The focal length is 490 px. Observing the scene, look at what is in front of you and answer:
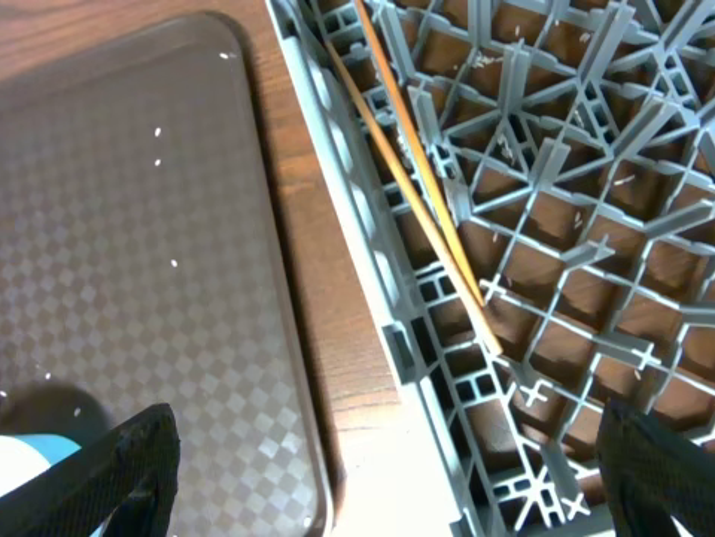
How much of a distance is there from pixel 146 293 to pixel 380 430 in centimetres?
20.4

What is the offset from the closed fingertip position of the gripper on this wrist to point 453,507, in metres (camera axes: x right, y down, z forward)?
(0.037, 0.075, 0.123)

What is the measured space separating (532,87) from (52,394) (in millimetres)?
423

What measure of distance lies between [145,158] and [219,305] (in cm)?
13.3

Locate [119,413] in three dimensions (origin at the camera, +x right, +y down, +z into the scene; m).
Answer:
(-0.179, 0.110, 0.377)

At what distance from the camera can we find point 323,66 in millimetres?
312

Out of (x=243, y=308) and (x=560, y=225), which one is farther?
(x=243, y=308)

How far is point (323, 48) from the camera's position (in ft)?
1.08

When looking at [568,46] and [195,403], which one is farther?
[195,403]

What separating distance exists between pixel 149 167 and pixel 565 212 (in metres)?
0.31

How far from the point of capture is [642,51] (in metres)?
0.28

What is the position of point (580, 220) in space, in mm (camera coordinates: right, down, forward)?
(143, -31, 300)

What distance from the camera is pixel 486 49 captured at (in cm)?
31.9

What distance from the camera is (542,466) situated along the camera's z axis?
286mm

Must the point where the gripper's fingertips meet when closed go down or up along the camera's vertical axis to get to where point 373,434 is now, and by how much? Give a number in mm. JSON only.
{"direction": "down", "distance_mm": 79}

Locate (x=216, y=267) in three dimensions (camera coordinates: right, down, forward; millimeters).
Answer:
(-103, -1, 366)

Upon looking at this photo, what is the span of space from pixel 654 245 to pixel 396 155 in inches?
6.85

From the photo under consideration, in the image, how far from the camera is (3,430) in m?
0.40

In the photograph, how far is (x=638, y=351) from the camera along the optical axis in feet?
0.78

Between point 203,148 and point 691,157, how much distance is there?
1.092 feet

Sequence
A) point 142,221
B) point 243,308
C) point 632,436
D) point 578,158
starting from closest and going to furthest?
point 632,436 < point 578,158 < point 243,308 < point 142,221

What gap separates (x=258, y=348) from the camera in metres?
0.35

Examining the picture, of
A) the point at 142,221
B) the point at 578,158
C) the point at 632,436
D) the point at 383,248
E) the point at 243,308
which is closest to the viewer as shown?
the point at 632,436

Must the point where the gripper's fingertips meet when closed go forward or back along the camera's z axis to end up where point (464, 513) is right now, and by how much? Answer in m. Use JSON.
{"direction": "forward", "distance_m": 0.127}

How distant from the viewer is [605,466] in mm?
86

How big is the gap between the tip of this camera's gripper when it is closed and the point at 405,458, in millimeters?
249

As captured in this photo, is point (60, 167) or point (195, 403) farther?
point (60, 167)
